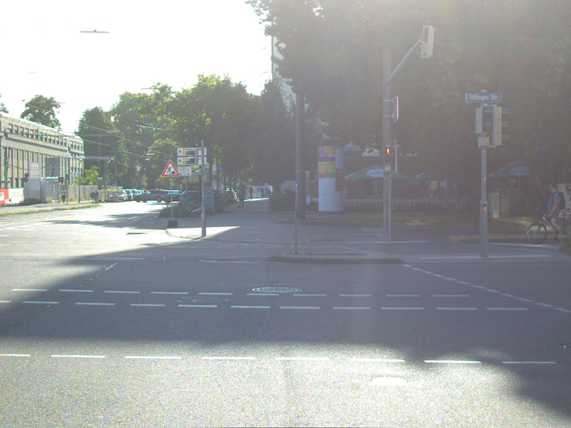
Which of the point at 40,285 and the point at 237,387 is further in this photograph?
the point at 40,285

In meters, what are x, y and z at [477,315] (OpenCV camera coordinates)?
(2.48, 1.30, 15.85)

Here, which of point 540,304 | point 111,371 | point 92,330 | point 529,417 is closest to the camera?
point 529,417

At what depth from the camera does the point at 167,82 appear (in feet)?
258

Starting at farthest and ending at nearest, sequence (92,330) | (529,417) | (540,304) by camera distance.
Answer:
(540,304), (92,330), (529,417)

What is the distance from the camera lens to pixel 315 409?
895 cm

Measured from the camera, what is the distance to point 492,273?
22.1 m

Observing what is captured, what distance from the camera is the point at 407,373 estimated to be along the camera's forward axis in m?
10.8

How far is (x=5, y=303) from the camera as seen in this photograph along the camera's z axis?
16.3m

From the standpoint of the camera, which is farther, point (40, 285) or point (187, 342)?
point (40, 285)

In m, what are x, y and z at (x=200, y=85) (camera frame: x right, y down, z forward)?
(-5.52, -8.29, 79.33)

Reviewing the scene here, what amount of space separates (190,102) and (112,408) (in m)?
68.3

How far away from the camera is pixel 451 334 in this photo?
541 inches

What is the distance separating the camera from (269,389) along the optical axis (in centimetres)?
986

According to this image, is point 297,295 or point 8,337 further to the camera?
point 297,295

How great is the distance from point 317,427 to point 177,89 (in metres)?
71.5

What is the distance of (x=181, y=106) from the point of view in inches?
3005

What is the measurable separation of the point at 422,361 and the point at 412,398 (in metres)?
2.07

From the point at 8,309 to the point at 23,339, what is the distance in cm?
293

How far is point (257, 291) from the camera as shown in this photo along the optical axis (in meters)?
18.8

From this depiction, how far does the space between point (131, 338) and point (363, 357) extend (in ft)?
8.78

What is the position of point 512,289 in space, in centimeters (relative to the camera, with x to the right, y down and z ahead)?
(359, 118, 1935)

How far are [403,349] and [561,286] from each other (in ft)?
26.3
